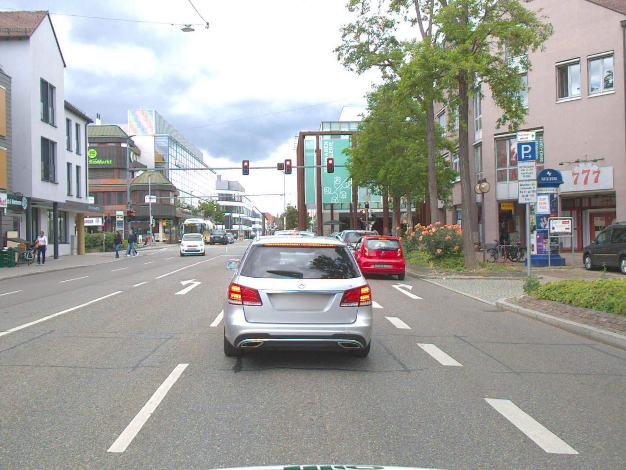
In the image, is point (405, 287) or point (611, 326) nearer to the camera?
point (611, 326)

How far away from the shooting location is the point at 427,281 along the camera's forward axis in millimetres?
20849

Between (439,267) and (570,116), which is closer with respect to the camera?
(439,267)

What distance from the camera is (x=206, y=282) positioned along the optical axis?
18766mm

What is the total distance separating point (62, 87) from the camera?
38483mm

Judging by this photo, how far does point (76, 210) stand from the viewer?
1841 inches

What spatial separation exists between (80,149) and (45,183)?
15.1 metres

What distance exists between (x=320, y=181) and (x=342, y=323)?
6926 centimetres

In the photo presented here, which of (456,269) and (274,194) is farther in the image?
(274,194)

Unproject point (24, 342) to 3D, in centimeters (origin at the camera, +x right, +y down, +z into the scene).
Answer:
(-400, 142, 870)

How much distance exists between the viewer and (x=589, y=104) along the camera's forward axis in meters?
36.3

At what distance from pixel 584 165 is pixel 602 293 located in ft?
90.0

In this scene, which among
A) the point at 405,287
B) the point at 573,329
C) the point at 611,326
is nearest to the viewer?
the point at 611,326

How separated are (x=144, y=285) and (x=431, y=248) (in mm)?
12722

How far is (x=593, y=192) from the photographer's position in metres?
37.7

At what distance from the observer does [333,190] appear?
2997 inches

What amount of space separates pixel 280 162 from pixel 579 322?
3631 centimetres

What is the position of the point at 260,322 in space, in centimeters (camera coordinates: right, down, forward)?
(-58, 92, 698)

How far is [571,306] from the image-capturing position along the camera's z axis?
1181 centimetres

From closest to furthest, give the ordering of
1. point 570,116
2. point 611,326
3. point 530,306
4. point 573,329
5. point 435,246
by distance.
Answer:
point 611,326 < point 573,329 < point 530,306 < point 435,246 < point 570,116

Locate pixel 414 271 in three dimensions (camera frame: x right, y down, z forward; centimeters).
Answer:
(387, 133, 2425)

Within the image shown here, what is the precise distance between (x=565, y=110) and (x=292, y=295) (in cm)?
3464

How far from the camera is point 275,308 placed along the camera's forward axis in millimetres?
6934
